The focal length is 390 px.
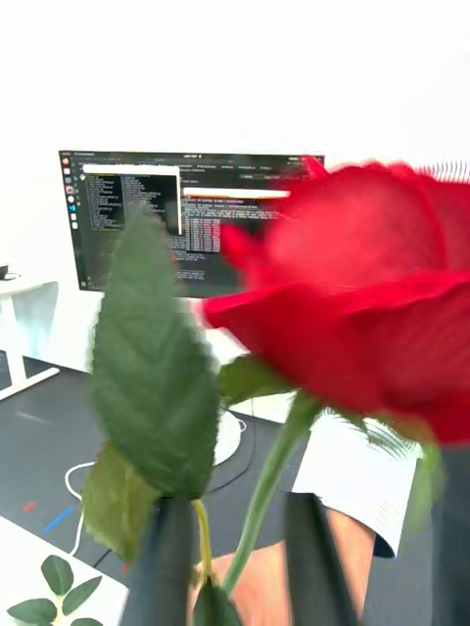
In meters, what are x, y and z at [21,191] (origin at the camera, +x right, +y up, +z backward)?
(-1.299, 0.767, -2.371)

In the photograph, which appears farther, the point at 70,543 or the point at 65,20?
the point at 65,20

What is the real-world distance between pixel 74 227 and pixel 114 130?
60.7 centimetres

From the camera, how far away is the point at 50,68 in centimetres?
196.4

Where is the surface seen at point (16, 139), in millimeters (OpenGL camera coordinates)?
(-1255, 1028, -2233)

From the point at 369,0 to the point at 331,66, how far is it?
8.87 inches

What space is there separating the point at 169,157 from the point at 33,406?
5.629ft

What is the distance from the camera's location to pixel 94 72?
1.87 m

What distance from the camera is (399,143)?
4.868 ft

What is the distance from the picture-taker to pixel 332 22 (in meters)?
1.43

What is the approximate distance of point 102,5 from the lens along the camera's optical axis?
68.20 inches

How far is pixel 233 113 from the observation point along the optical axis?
1693 mm

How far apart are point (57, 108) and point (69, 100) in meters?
0.10

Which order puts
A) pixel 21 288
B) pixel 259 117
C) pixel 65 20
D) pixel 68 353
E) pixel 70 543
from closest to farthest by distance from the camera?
pixel 70 543
pixel 259 117
pixel 65 20
pixel 21 288
pixel 68 353

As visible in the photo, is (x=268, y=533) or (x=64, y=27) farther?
(x=64, y=27)

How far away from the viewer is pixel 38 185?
2.29 meters

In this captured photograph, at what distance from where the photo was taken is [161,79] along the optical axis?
175.8 centimetres
